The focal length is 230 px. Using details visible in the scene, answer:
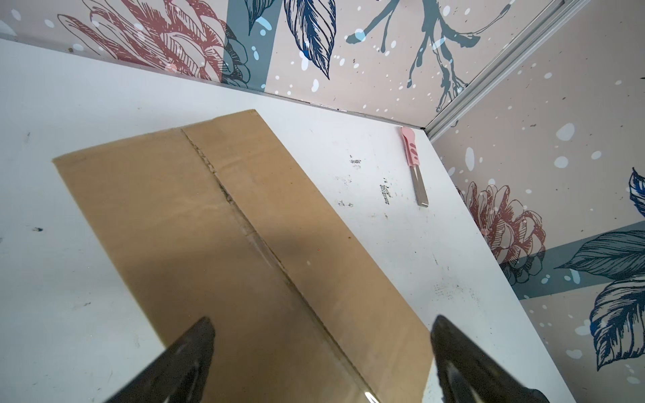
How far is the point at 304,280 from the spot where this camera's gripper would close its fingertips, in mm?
53

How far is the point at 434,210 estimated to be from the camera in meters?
0.542

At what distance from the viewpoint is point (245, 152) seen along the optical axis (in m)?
0.174

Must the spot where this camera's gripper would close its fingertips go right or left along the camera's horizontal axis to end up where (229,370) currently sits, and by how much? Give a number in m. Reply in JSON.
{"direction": "left", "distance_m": 0.044}

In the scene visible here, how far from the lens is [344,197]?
431 mm

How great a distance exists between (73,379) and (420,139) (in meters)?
0.779

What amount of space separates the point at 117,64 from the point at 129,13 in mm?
74

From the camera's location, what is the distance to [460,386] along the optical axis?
7.9 cm

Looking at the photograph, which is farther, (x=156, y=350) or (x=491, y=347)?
(x=491, y=347)

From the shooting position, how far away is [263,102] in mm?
461

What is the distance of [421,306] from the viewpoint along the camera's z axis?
38.9 cm

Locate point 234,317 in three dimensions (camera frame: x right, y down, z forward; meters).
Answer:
(-0.046, 0.061, 0.121)

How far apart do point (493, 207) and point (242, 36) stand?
2.375 ft

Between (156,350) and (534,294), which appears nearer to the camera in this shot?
(156,350)

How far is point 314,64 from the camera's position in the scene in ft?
1.625

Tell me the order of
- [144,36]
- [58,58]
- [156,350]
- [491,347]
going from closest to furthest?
1. [156,350]
2. [58,58]
3. [144,36]
4. [491,347]

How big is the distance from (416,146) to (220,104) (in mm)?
523

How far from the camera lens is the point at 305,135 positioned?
0.467 meters

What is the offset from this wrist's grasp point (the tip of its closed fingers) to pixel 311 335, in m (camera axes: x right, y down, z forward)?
(-0.005, 0.025, 0.038)

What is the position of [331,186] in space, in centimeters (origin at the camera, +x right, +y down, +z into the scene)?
(1.9, -1.8, 43.2)

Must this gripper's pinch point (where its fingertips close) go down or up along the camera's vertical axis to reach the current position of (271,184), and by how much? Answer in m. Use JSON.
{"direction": "up", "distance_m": 0.059}

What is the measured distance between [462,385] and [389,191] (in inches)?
17.31

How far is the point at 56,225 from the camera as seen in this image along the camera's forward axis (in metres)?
0.232

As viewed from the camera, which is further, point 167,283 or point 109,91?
point 109,91

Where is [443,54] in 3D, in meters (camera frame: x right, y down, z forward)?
(0.300, -0.327, 0.556)

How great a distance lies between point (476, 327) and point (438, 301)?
0.300 ft

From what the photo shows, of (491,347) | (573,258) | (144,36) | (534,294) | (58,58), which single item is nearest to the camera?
(58,58)
